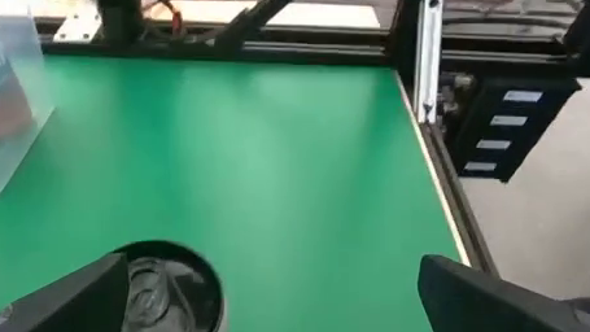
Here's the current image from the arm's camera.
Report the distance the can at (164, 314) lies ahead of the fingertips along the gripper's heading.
2.2 cm

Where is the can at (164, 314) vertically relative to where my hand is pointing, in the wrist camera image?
Down: 2.9 cm

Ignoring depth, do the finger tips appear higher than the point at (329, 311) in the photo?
Yes

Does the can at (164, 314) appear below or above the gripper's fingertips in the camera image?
Below

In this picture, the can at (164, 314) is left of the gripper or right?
Left

